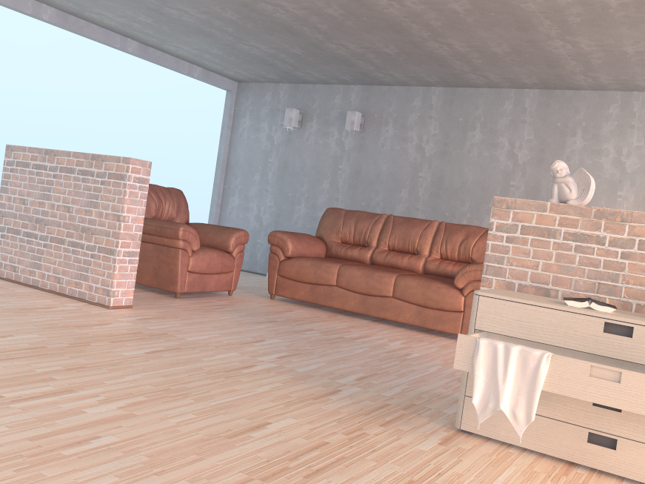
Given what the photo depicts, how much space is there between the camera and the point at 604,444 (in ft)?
8.34

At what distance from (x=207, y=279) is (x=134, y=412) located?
10.7 ft

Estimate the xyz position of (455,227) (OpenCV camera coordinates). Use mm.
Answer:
(1252, -133, 6166)

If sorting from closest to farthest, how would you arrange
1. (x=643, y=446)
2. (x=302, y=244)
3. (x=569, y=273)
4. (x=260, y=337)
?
(x=643, y=446) < (x=569, y=273) < (x=260, y=337) < (x=302, y=244)

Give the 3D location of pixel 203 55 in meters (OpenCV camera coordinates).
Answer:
(-1.36, -2.12, 7.48)

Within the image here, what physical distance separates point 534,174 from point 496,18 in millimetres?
2346

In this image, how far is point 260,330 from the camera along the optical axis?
4556 mm

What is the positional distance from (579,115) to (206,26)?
3775 mm

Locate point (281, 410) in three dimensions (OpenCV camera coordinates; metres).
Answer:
(-0.17, 0.71, 2.79)

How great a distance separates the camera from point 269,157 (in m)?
8.46

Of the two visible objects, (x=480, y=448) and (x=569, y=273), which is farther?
(x=569, y=273)

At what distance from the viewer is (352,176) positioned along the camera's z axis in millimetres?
7819

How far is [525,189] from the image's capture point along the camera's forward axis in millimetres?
6763

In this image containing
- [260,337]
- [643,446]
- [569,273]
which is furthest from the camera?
[260,337]

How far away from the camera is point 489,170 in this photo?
6968 millimetres

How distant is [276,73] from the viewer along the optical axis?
7819 mm

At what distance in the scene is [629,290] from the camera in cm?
290

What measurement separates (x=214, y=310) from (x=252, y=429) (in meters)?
2.69

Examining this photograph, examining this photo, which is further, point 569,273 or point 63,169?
point 63,169

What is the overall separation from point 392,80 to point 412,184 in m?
1.18

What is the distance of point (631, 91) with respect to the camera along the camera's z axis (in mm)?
6273

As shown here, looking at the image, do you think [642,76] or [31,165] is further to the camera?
[642,76]

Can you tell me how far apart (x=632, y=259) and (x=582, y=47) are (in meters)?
2.88
